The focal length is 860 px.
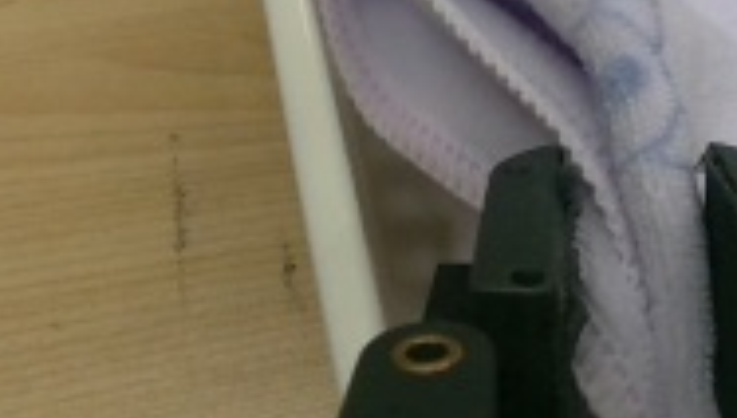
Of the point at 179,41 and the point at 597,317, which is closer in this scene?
the point at 597,317

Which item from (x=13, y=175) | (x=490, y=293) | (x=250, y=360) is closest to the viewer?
(x=490, y=293)

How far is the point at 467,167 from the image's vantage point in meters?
0.114

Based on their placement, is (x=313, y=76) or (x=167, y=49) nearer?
(x=313, y=76)

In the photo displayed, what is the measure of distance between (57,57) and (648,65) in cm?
16.0

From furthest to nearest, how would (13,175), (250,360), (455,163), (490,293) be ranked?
(13,175) > (250,360) > (455,163) > (490,293)

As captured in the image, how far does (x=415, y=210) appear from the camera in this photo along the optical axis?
0.615 ft

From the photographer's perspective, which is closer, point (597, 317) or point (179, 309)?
point (597, 317)

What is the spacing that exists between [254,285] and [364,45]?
0.251 ft

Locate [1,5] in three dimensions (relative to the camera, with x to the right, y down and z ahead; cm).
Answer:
(-8.5, -4.9, 22.2)

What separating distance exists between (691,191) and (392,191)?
0.105m

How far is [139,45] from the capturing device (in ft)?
0.704

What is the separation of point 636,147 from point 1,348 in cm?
13.9

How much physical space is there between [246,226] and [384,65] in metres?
0.079

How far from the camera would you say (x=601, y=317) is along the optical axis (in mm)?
90

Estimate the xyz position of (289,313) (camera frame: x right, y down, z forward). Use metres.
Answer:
(-0.015, 0.021, 0.181)

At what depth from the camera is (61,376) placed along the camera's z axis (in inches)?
7.03

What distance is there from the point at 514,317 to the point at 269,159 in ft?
0.425

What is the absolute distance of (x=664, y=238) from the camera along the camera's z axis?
88 mm

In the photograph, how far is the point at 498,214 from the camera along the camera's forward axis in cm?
8.7

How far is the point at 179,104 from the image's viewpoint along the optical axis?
0.677 ft

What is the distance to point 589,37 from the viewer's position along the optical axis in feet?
0.308

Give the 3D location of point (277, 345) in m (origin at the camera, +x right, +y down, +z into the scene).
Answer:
(-0.017, 0.027, 0.178)
